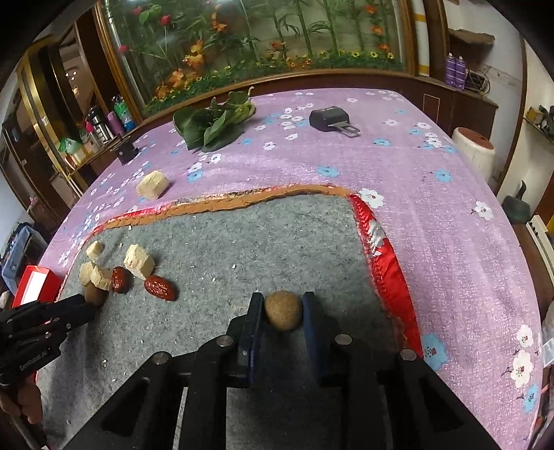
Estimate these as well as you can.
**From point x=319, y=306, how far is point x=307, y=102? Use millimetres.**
437 millimetres

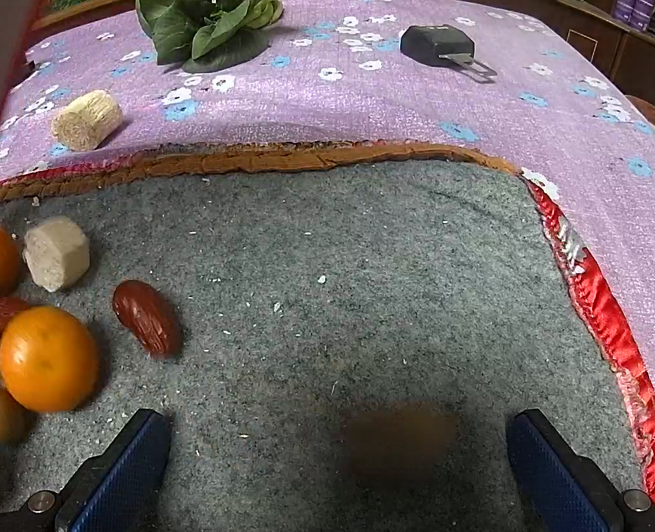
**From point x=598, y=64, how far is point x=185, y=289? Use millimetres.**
1429 millimetres

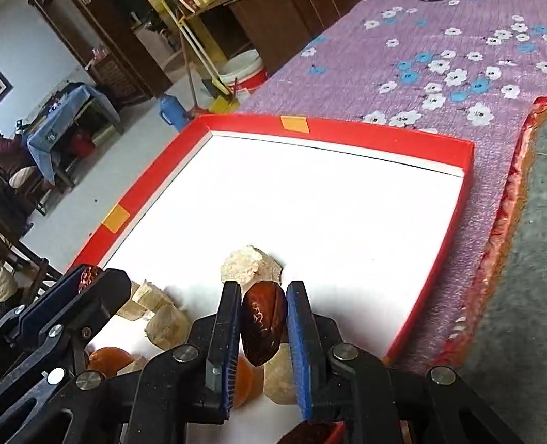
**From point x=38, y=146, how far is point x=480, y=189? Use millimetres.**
3586 millimetres

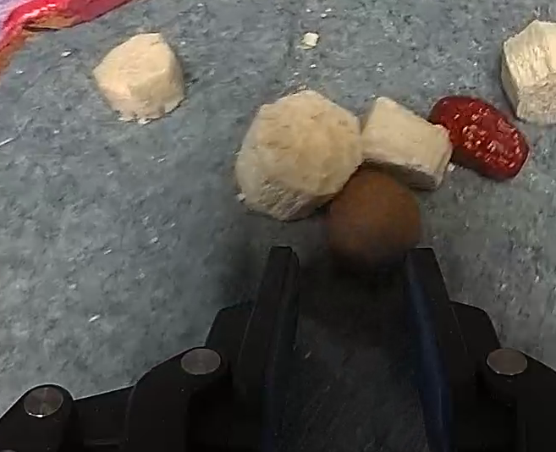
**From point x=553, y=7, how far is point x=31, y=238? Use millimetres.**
199 millimetres

